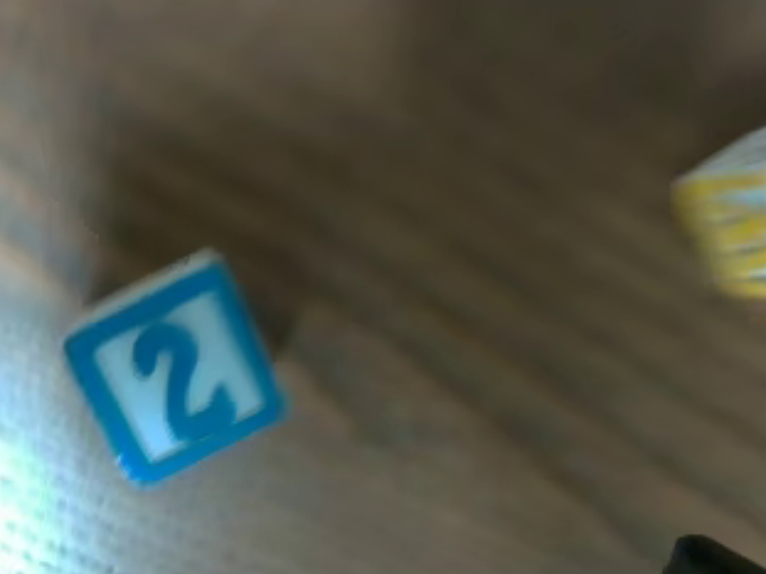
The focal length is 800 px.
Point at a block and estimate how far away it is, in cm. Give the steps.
Location: (168, 363)
Endpoints: (132, 286), (215, 451)
Size in pixels = √((215 − 132)² + (451 − 286)²) = 185 px
Actual size ≈ 3.1 cm
Depth = focal length × actual size / size in pixels = 800 × 3.1 / 185 = 13.4 cm
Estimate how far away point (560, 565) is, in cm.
18.3
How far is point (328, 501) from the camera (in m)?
0.173
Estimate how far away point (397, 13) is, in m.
0.166
